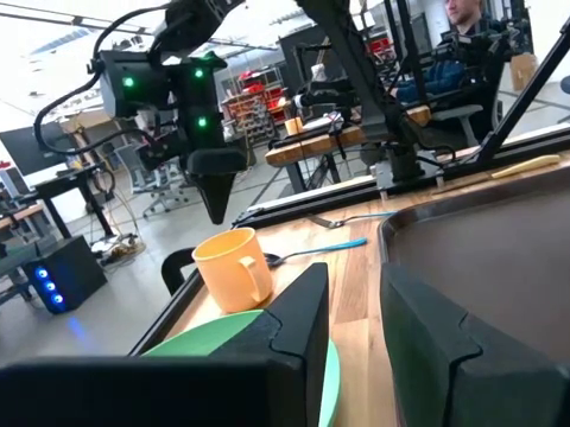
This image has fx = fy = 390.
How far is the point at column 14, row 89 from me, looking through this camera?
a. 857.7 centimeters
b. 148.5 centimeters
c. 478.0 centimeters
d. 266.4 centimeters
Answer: c.
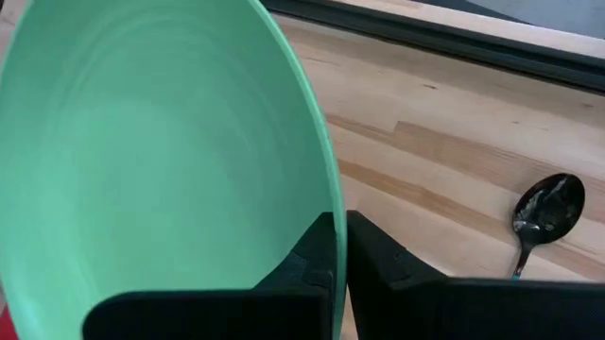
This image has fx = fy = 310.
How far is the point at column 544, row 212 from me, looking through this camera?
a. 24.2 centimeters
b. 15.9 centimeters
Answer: a.
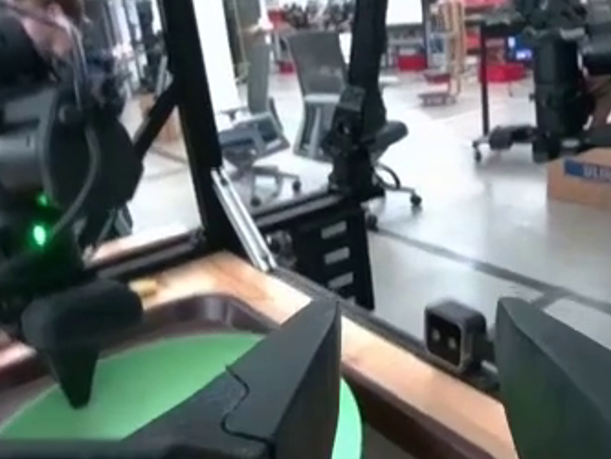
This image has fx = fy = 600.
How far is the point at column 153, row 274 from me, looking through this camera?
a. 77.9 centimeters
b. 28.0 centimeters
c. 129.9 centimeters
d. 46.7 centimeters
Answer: a.
